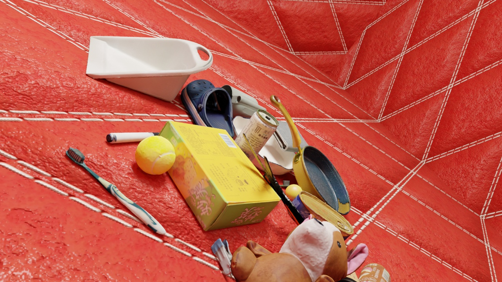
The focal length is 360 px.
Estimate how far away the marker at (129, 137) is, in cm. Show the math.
Edges: (106, 135), (158, 135)
Actual size parallel to the image plane ≈ 9.5 cm
Size in the image = 158 - 106 = 52 px
Distance from the camera = focal length × actual size / size in the image = 360 × 9.5 / 52 = 65.8 cm
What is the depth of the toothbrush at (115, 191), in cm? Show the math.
Edges: (68, 149), (165, 234)
Actual size parallel to the image plane ≈ 18.6 cm
Size in the image = √((165 - 68)² + (234 - 149)²) = 129 px
Distance from the camera = focal length × actual size / size in the image = 360 × 18.6 / 129 = 51.9 cm
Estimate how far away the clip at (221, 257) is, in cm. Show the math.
Edges: (216, 240), (233, 277)
Actual size parallel to the image plane ≈ 6.0 cm
Size in the image = √((233 - 216)² + (277 - 240)²) = 41 px
Distance from the camera = focal length × actual size / size in the image = 360 × 6.0 / 41 = 52.7 cm
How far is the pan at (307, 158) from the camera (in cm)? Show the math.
Edges: (270, 100), (348, 195)
Actual size parallel to the image plane ≈ 30.4 cm
Size in the image = √((348 - 270)² + (195 - 100)²) = 123 px
Distance from the camera = focal length × actual size / size in the image = 360 × 30.4 / 123 = 89.0 cm
